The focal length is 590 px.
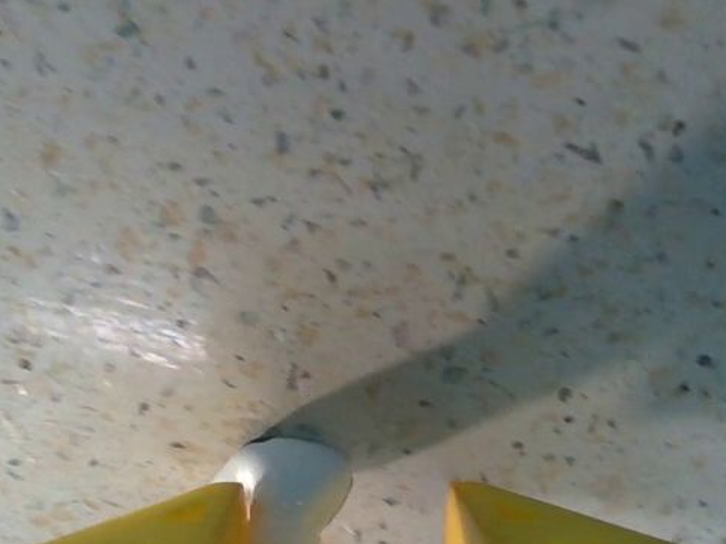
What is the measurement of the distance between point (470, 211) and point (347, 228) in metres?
0.018

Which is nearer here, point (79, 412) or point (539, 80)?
point (539, 80)

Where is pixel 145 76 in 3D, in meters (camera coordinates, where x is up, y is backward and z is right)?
(0.028, -0.083, -0.031)

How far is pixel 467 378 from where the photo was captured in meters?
0.095

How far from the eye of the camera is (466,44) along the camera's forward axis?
79 mm

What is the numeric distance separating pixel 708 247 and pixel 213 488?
3.13 inches

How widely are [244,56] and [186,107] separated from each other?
1.1 cm

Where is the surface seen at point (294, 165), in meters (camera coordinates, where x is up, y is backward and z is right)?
(0.015, -0.086, -0.010)

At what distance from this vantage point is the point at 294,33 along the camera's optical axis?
0.263ft

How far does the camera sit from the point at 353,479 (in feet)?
0.335

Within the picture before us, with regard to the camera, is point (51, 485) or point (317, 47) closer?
point (317, 47)

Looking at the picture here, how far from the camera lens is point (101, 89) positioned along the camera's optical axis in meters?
0.084

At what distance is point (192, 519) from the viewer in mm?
75

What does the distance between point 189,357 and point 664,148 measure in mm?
78

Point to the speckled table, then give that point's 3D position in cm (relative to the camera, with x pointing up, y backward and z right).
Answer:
(305, 152), at (1.7, -8.5, -0.8)

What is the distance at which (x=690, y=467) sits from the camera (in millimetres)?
97

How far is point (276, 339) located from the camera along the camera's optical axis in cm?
9.5
